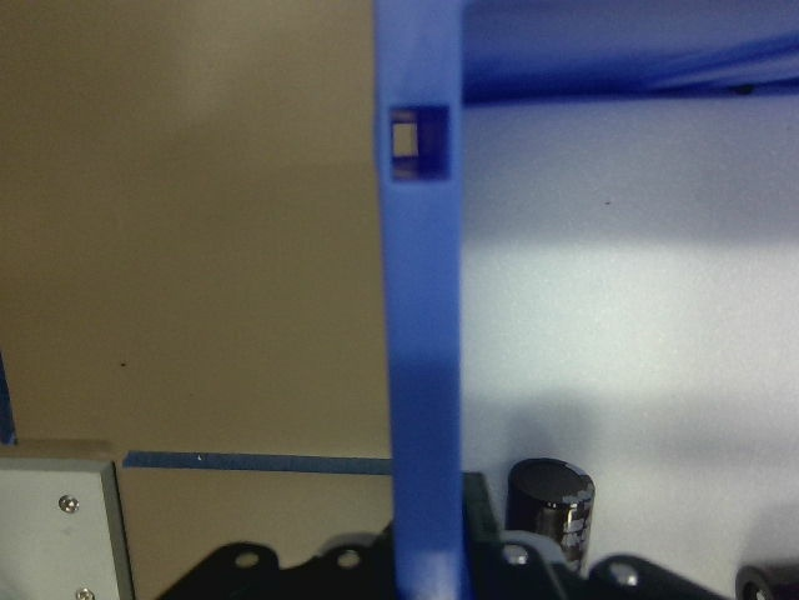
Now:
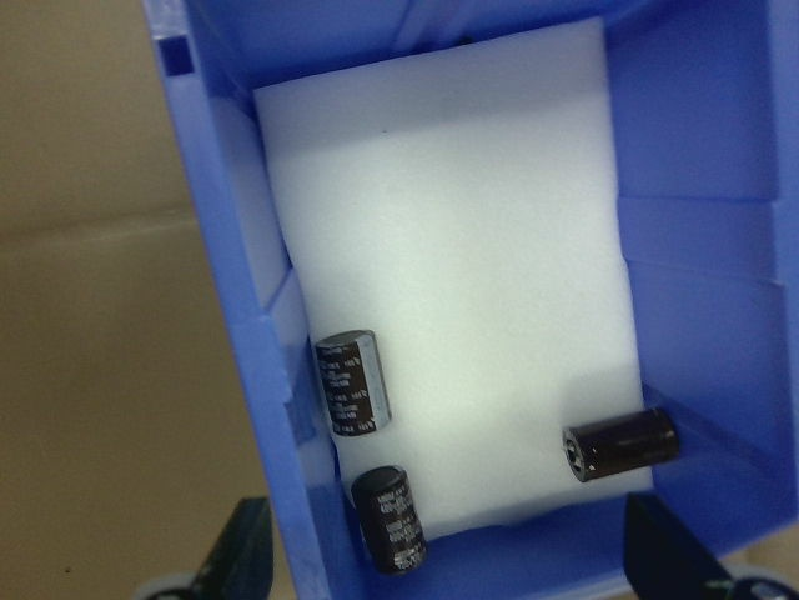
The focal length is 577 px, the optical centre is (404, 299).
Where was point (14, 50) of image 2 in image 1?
out of view
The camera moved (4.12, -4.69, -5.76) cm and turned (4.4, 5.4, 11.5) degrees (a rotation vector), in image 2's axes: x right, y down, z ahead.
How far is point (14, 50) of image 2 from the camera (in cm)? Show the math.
Same point in image 1: out of view, so can't triangulate
Depth by eye: about 28.2 cm
